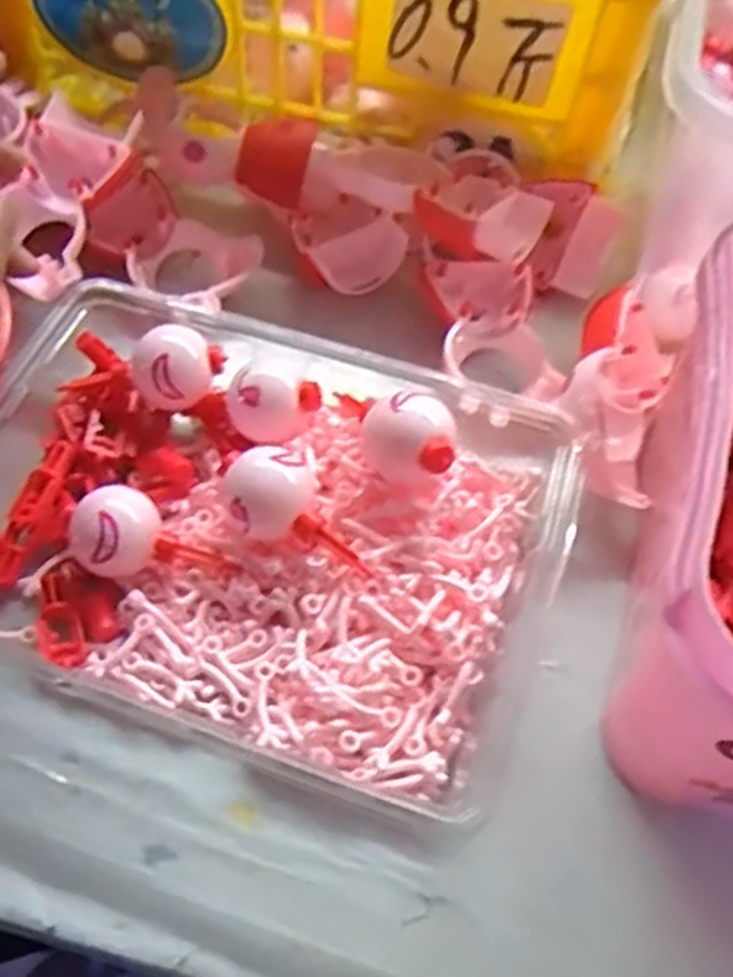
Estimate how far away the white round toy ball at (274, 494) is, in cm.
33.0
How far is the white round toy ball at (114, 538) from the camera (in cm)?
33.5
